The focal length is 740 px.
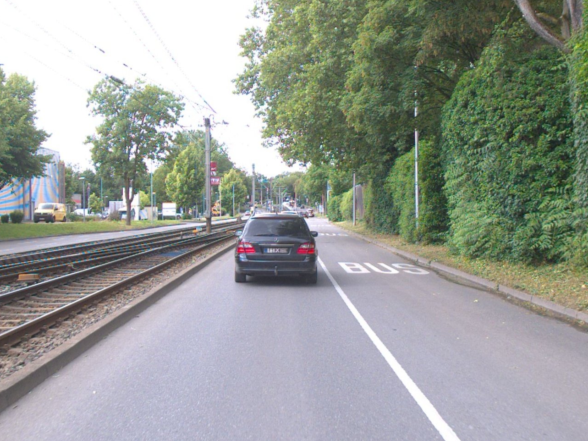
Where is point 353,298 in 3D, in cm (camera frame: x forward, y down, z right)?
(1324, 132, 105)

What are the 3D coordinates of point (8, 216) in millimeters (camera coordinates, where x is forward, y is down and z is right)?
(62223, -335, -24226)

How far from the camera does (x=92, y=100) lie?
241ft

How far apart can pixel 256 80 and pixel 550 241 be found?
94.0ft

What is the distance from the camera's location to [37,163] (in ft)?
191

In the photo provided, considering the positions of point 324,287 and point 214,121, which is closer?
point 324,287

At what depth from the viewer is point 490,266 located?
17389 millimetres

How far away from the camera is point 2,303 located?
1172 centimetres

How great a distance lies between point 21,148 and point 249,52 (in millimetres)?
22123

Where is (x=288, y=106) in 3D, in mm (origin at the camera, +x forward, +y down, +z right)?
(36945, -5421, -264)

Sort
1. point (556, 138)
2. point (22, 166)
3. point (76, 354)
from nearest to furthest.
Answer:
point (76, 354) < point (556, 138) < point (22, 166)

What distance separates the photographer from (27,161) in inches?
2274

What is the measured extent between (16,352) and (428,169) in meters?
23.0

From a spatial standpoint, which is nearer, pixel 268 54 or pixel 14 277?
pixel 14 277

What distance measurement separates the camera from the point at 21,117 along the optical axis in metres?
58.0

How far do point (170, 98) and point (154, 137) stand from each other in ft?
20.5

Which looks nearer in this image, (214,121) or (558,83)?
(558,83)

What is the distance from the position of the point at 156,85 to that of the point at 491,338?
71.0 m

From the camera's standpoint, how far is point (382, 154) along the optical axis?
41.8m

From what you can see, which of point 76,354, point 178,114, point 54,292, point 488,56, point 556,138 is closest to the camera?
point 76,354

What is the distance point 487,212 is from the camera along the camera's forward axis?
723 inches

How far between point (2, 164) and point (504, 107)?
1943 inches

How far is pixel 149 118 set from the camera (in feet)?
242
